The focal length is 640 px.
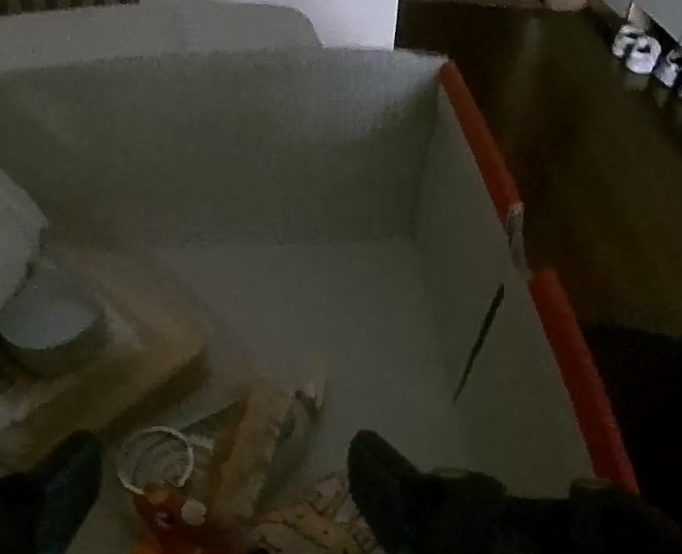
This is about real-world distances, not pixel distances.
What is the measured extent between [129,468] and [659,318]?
4.592ft

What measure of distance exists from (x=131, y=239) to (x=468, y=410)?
177 mm

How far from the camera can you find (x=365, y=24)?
128.1cm

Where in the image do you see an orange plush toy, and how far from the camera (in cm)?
[173,543], 19.1 cm

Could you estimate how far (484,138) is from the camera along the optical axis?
8.73 inches

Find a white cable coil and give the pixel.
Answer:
(156,456)

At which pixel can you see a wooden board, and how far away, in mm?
[138,370], 234 mm

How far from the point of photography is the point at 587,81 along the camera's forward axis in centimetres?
202.4

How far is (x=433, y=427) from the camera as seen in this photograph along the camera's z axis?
0.848 feet

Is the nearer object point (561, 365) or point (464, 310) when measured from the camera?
point (561, 365)

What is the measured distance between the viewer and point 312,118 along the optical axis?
10.54 inches

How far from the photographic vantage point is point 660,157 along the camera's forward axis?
1771 mm

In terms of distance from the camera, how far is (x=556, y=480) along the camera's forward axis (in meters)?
0.166

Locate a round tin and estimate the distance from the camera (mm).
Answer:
(52,327), 204 mm

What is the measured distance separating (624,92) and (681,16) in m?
0.358

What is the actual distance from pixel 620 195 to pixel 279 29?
1.399 m

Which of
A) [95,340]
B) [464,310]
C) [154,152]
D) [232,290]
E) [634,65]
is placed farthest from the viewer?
[634,65]

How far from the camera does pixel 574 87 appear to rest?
6.496 ft

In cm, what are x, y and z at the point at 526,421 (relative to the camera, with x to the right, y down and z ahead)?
(5.7, 4.3, 18.6)

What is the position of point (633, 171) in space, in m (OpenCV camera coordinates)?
(0.854, -0.301, 1.711)

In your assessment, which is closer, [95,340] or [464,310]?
[95,340]
